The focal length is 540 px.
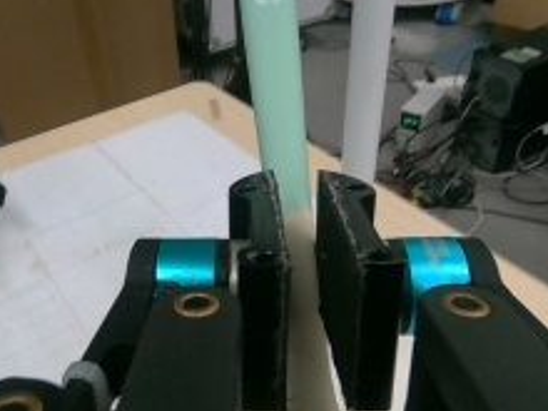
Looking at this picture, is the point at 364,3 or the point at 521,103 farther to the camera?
the point at 521,103

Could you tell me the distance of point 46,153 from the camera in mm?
671

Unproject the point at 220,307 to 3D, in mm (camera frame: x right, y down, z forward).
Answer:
(-7, 13, 67)

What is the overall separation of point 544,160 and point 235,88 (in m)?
0.988

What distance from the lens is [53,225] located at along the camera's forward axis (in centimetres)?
52.9

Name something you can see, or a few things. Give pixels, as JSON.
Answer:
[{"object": "handle", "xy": [270, 38]}]

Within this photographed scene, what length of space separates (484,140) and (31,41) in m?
1.506

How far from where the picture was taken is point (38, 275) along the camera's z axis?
1.554 feet

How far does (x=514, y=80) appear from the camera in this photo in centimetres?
153.9

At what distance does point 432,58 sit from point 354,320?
2.577 meters

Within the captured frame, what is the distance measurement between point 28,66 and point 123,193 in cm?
147.7

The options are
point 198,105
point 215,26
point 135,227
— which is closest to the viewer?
point 135,227

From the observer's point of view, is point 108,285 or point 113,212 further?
point 113,212

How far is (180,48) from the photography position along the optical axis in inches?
96.24

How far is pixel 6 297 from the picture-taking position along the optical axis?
45.2cm

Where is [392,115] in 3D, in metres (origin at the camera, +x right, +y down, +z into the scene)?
(0.437, -0.335, 2.043)

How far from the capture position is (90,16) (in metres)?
1.859

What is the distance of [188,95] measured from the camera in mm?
794
